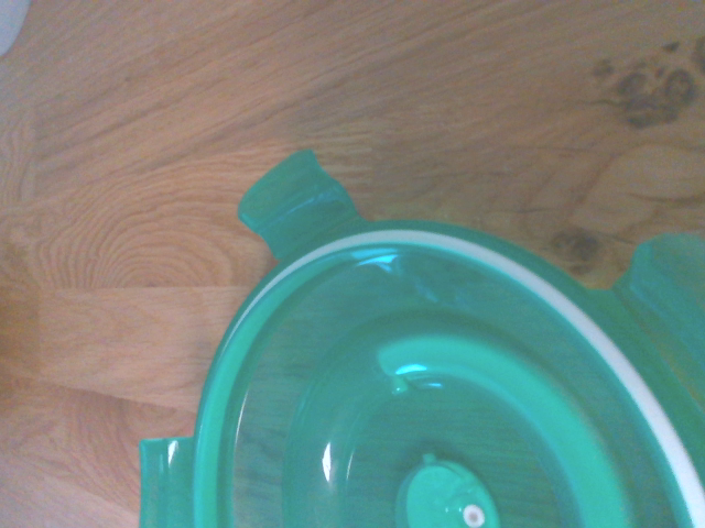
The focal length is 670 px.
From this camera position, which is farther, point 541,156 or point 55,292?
point 55,292

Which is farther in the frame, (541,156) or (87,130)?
(87,130)

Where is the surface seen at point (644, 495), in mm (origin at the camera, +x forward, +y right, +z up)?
(150, 65, -53)

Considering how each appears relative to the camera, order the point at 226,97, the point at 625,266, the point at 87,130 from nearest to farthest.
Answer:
1. the point at 625,266
2. the point at 226,97
3. the point at 87,130

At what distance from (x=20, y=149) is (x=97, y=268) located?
0.11 m

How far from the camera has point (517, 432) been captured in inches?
6.78

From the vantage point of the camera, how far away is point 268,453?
22.2cm

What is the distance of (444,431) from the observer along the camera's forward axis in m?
0.19

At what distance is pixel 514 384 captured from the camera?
0.553 ft

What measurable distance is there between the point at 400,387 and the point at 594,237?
0.231 ft

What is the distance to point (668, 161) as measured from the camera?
15.0cm

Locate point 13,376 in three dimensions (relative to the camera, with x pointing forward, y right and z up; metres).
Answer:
(0.400, -0.202, -0.071)

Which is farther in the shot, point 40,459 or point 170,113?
point 40,459

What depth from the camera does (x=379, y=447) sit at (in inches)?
7.96

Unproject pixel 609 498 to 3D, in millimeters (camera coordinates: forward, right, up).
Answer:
(156, 59, -56)

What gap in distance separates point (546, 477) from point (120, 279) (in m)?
0.22

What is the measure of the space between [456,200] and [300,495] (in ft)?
0.35

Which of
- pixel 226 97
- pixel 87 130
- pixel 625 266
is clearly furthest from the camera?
pixel 87 130

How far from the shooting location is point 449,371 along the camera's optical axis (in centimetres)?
18.2

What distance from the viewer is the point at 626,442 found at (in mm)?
152

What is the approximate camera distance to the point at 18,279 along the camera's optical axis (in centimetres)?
39.6

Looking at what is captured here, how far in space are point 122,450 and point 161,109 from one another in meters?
0.16

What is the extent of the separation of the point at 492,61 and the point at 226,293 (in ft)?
0.45
